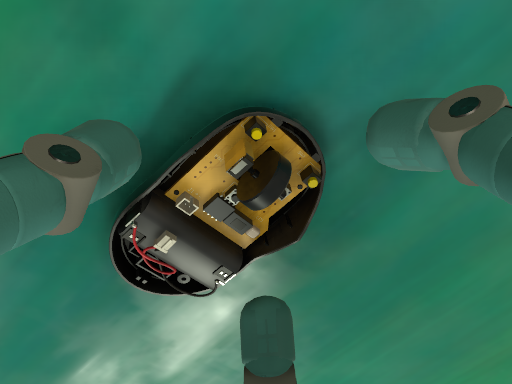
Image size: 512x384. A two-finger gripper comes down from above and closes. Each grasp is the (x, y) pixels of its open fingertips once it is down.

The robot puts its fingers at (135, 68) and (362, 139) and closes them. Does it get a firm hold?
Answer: No

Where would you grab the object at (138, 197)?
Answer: [[127, 154], [283, 256]]

